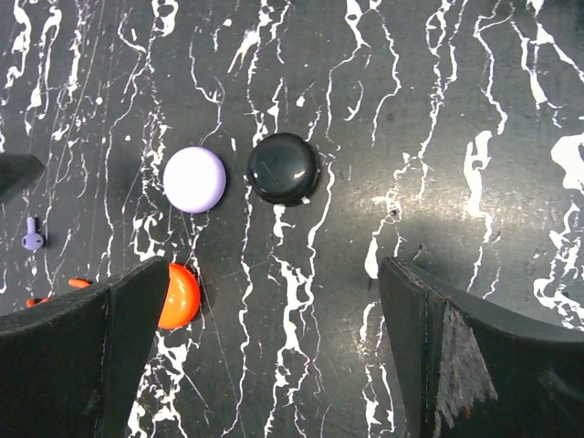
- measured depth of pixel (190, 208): 10.3 inches.
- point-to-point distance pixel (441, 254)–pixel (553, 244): 2.4 inches.
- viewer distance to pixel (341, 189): 9.7 inches.
